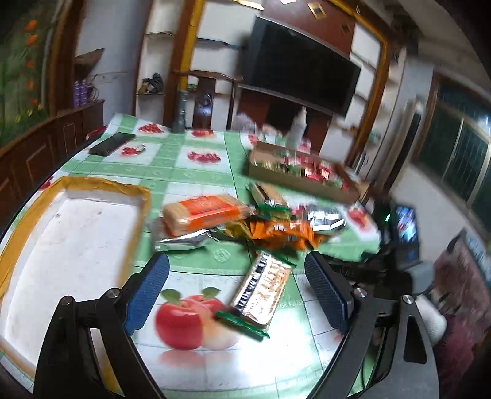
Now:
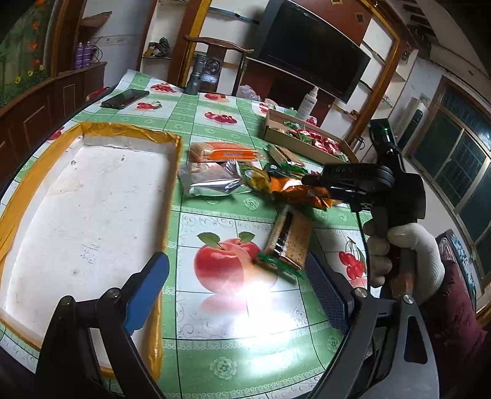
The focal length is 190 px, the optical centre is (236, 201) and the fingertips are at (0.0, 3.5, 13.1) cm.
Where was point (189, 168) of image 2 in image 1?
[155, 223]
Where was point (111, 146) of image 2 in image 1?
[90, 199]
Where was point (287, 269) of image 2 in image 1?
[250, 327]
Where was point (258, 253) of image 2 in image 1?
[219, 310]
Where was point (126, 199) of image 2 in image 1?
[99, 254]
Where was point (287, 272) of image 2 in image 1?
[250, 329]
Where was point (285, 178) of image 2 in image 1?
[265, 221]
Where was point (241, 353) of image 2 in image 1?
out of view
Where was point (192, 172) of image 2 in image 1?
[158, 226]
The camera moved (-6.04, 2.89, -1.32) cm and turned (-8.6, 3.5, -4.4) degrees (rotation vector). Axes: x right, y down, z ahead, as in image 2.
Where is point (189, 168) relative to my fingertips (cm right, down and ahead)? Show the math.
Match in image 1: (155, 223)
Lens distortion: too large to triangulate
Depth ≈ 24.6 cm
Right of the camera ≈ -6.2 cm
Down from the camera ≈ -4.4 cm
From the fingertips = (right, down, depth) - fingertips = (-6.2, -4.4, 24.6) - (0.0, 3.5, 13.1) = (-6.2, -7.9, 11.5) cm
If I closed now, would that point be between the fingertips? no
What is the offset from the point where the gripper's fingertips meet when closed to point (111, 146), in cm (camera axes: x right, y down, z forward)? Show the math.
Match in image 1: (90, 199)
Lens distortion: too large to triangulate
Depth ≈ 24.7 cm
Right of the camera ≈ -19.9 cm
Down from the camera ≈ -8.9 cm
From the fingertips = (right, down, depth) - fingertips = (-19.9, -8.9, 24.7) - (0.0, 3.5, 13.1) = (-19.9, -12.4, 11.6) cm
If I closed now, would that point be between the fingertips? no
